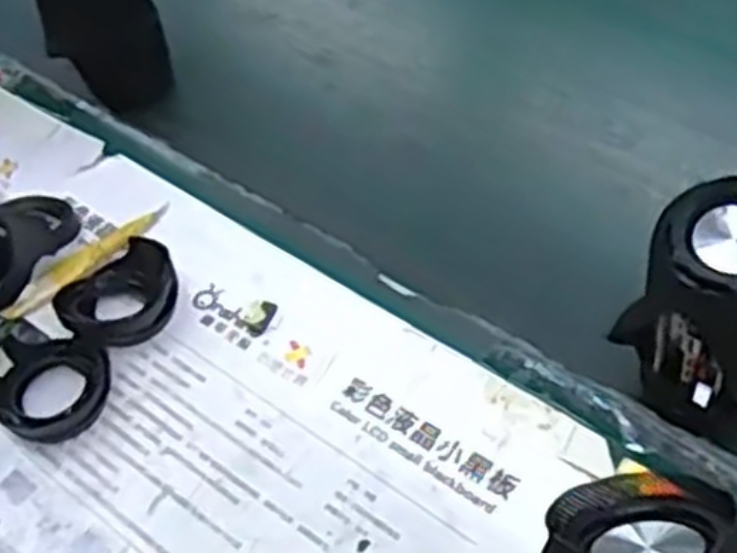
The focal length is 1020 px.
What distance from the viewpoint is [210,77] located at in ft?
2.44

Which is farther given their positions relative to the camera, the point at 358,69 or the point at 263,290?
the point at 358,69

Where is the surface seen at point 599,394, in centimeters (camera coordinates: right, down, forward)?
(12.0, 6.1, 52.9)

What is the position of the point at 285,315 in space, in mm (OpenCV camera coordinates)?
(-48, 23, 586)

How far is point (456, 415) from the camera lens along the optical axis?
0.53 m

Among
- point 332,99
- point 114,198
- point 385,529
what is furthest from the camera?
point 332,99

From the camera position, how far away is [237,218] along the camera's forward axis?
63.9 centimetres

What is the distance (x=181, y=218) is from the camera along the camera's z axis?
0.65m

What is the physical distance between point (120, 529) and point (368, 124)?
33.2cm

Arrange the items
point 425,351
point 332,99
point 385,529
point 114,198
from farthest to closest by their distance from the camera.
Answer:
1. point 332,99
2. point 114,198
3. point 425,351
4. point 385,529

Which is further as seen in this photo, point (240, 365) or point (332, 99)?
point (332, 99)

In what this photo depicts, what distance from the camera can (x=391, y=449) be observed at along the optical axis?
1.726 feet

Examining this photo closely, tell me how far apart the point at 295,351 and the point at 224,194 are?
0.447 feet

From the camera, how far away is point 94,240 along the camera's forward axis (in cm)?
64.0

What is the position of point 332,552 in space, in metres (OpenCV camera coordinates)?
(-0.017, 0.134, 0.492)

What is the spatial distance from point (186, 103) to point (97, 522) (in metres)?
0.33

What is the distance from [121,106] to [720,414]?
465 millimetres

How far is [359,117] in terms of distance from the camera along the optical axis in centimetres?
71.9

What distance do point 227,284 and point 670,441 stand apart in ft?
0.88

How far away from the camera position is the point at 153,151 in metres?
0.68

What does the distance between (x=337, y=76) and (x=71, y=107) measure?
0.19 meters

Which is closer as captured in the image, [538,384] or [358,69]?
[538,384]

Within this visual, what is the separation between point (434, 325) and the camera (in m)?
0.57
